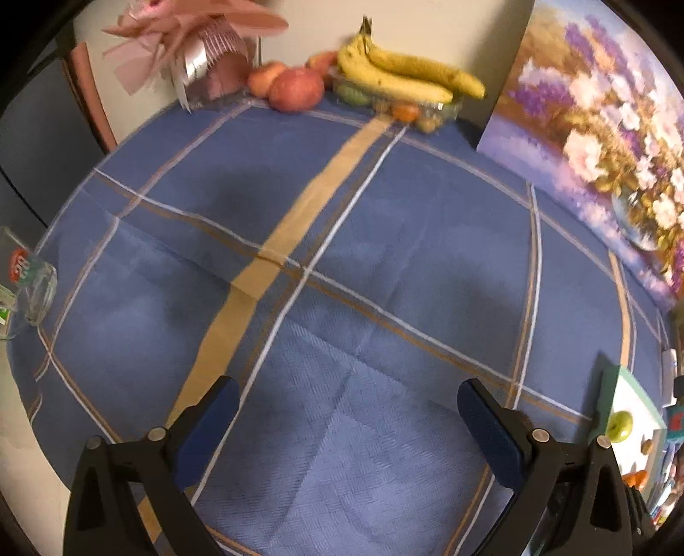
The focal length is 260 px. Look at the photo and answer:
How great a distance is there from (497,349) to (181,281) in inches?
10.31

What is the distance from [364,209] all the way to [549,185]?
0.294 metres

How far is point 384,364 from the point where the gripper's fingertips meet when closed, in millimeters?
53

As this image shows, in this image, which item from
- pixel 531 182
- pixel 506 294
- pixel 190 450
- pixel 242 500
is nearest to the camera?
pixel 190 450

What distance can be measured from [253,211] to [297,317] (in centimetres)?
10.7

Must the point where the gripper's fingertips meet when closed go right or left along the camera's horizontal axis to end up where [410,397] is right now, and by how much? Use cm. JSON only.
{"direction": "right", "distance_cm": 4.4}

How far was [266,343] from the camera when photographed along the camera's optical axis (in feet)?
0.566

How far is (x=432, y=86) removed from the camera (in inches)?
9.56

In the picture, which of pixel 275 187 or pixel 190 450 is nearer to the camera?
pixel 190 450

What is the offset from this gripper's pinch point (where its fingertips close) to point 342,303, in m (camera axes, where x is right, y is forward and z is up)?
(-0.002, 0.058, 0.033)

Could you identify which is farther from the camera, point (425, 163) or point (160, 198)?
point (425, 163)

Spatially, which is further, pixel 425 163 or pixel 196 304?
pixel 425 163

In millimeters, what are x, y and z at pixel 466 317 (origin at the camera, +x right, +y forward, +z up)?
(96, 194, -14)

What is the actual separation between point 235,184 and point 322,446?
0.240 m

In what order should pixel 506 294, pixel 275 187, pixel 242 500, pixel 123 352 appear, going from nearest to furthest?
pixel 242 500 < pixel 123 352 < pixel 506 294 < pixel 275 187

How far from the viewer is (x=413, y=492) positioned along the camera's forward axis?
0.463 feet

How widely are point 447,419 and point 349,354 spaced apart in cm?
8.5

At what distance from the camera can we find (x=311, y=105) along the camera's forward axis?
0.280 m

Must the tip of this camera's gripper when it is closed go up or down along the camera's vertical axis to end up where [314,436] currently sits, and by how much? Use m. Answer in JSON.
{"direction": "down", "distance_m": 0.053}

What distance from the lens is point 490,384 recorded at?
0.575 ft

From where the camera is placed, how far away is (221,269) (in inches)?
7.45

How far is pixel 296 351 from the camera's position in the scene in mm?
172

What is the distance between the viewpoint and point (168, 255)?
0.190 metres

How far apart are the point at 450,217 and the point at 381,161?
0.096m

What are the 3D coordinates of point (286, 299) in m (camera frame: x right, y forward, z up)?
(-0.043, 0.186, 0.001)

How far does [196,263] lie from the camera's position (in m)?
0.189

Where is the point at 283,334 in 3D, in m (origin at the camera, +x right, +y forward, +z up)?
(-0.043, 0.176, -0.023)
